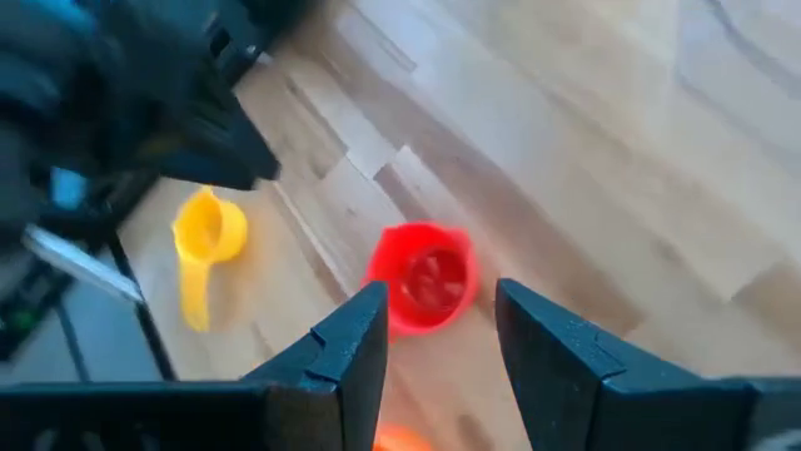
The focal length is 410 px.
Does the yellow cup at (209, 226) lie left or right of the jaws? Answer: The side of the gripper that the yellow cup at (209, 226) is on is the left.
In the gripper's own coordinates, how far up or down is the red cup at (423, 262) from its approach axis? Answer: In the gripper's own frame, the vertical correction needed to align with the red cup at (423, 262) is 9.1 centimetres down.
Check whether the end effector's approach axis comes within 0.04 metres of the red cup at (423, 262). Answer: No.
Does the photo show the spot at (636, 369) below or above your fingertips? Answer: The spot at (636, 369) appears below the fingertips in the photo.
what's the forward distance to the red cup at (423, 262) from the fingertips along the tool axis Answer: Measured along the approach axis, the fingertips are short of the red cup at (423, 262) by 21.2 centimetres.
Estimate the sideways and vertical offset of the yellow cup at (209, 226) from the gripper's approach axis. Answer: The in-plane displacement from the gripper axis to the yellow cup at (209, 226) amounts to 22.1 centimetres left and 9.3 centimetres down.
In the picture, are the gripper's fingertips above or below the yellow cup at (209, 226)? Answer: The gripper's fingertips appear below the yellow cup at (209, 226) in the picture.
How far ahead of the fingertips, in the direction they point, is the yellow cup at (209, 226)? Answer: Depth-wise, along the approach, the yellow cup at (209, 226) lies in front of the fingers by 30.5 centimetres.
